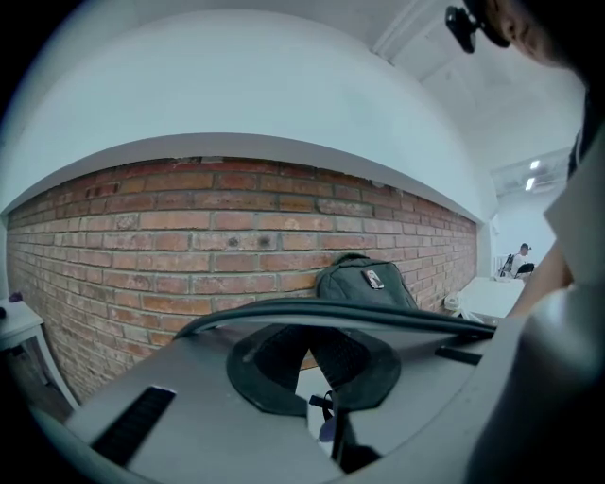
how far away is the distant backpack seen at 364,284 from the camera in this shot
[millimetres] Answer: about 346 millimetres
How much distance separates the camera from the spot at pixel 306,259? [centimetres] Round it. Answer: about 42 centimetres
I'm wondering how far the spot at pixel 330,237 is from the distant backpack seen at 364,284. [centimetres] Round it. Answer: about 18 centimetres
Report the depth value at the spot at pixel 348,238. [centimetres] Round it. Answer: about 47 centimetres
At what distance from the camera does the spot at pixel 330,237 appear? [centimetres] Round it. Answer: about 45 centimetres
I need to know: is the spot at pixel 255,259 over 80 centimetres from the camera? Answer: no
